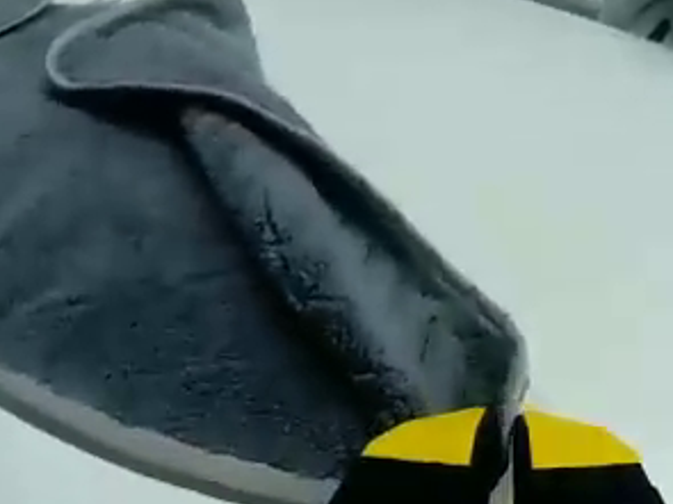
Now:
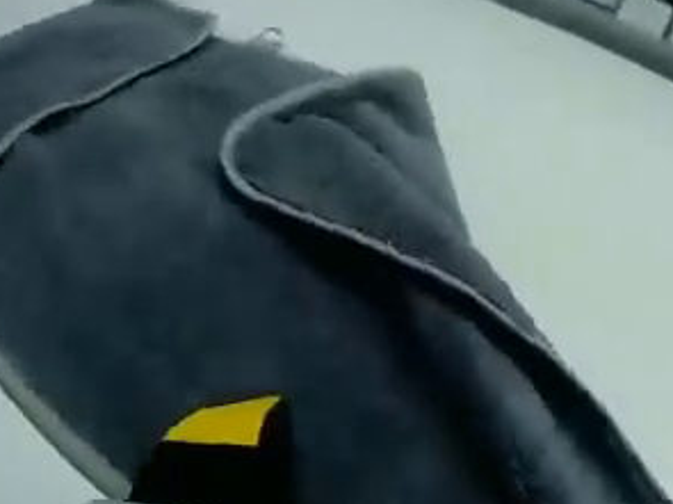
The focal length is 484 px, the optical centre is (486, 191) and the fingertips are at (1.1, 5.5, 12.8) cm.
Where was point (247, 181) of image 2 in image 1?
[67, 77]
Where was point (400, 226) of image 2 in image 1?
[194, 72]
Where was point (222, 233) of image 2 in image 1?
[54, 127]
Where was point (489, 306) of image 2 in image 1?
[261, 108]
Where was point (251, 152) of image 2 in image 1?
[72, 57]
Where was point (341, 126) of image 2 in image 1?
[152, 24]
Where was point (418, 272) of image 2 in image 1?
[198, 97]
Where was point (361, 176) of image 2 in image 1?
[169, 56]
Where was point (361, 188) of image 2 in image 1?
[168, 63]
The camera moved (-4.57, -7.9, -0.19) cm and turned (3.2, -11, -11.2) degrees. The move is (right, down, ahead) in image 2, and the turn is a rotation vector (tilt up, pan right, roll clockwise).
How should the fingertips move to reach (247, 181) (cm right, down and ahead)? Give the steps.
Same point in image 1: (67, 77)
Lens distortion: too large to triangulate
Estimated depth ≈ 22.9 cm
Right of the camera ≈ -12.4 cm
Down from the camera ≈ -0.5 cm
From the fingertips = (right, down, depth) - fingertips = (-12.4, -0.5, 22.9) - (1.1, 5.5, 12.8) = (-13.5, -6.0, 10.1) cm
If I closed now, would that point be between the fingertips? no
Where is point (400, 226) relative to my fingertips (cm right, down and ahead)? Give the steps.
Same point in image 1: (194, 72)
Lens distortion: too large to triangulate
Estimated depth ≈ 22.6 cm
Right of the camera = (x - centre x) · depth / focal length = (400 - 486) · 22.6 / 484 = -4.0 cm
Down from the camera = (y - centre y) · depth / focal length = (226 - 191) · 22.6 / 484 = 1.6 cm
From the fingertips = (right, down, depth) - fingertips = (-4.0, 1.6, 22.6) - (1.1, 5.5, 12.8) = (-5.1, -3.9, 9.8) cm
If I closed now, would that point be between the fingertips? no
